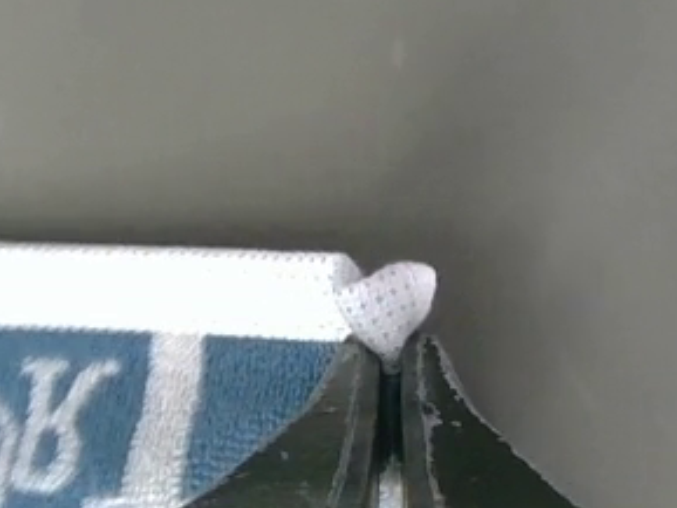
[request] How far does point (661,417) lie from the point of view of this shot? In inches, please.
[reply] Approximately 6.8 in.
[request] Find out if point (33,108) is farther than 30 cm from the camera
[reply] No
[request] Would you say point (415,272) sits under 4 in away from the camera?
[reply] No
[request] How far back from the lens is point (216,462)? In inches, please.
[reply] 6.5 in.
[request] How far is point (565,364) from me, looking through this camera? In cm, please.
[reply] Around 17.3 cm.
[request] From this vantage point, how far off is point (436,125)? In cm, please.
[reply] Somewhere near 16.3 cm.
